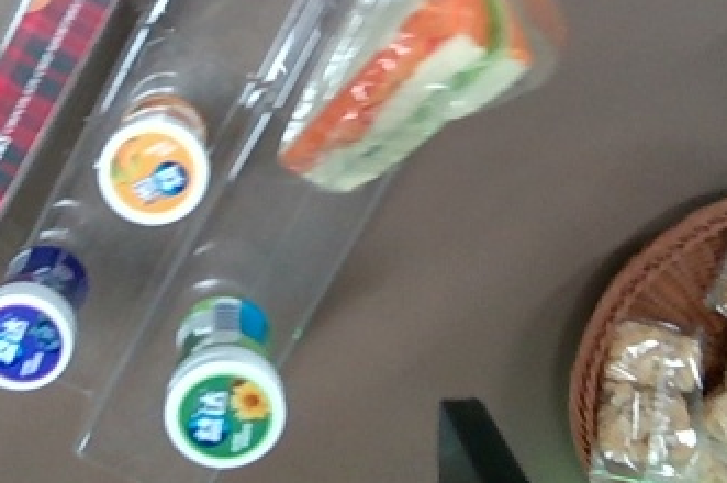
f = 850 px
Is the orange-lidded cup at (150, 170) on the left or right of the gripper as seen in the photo?
A: left B: right

A

Is the blue-lidded cup at (25, 339) on the left or right of the gripper as seen in the photo?
A: left B: right

A

Is the green-lidded cup at (225, 409) less than 50cm from the gripper's fingertips?
A: No B: Yes

B

what is distance of the orange-lidded cup at (150, 170) to the camera
A: 79cm B: 42cm C: 148cm

B

What forward distance along the gripper's axis separates the fingertips from the blue-lidded cup at (25, 339)?
A: 27cm B: 54cm

A

